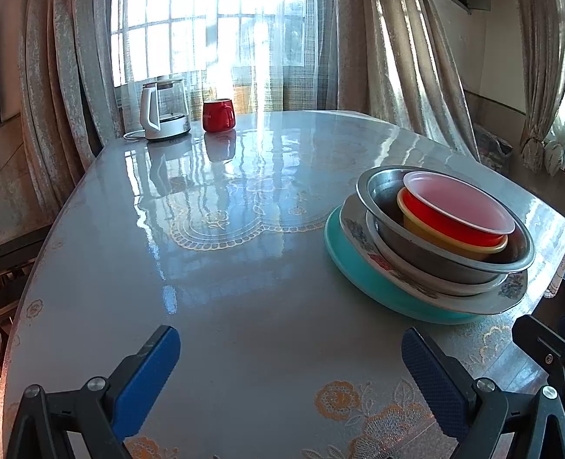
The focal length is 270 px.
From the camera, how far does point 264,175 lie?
1.332 feet

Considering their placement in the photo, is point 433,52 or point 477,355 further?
point 433,52

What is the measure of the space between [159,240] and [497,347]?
0.35 m

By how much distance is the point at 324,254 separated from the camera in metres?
0.25

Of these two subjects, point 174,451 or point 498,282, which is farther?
point 498,282

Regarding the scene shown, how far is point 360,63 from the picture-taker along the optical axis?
104.7 cm

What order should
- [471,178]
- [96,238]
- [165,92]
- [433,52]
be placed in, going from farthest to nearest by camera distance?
[433,52] → [165,92] → [471,178] → [96,238]

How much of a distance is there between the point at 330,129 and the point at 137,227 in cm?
59.6

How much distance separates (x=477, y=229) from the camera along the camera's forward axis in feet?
0.51

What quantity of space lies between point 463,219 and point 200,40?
4.353ft

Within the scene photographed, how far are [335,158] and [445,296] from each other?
37.9cm

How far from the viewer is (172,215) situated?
1.021 ft

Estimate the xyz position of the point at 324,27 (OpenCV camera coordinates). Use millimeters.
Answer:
(194, -1001, 1020)

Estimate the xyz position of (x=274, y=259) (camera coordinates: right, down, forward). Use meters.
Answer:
(-0.008, 0.027, 0.244)

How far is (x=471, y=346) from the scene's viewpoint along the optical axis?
15.5cm

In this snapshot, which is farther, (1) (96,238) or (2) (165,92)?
(2) (165,92)

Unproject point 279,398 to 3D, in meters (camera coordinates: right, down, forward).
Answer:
(-0.003, 0.100, 0.136)

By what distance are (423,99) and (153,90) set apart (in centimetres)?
123.2

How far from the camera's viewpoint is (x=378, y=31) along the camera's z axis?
2.946 feet

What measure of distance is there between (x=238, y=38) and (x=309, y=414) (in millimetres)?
1313

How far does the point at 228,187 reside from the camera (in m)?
0.37

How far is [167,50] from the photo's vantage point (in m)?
1.08

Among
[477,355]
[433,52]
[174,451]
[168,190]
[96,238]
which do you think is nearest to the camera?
[174,451]
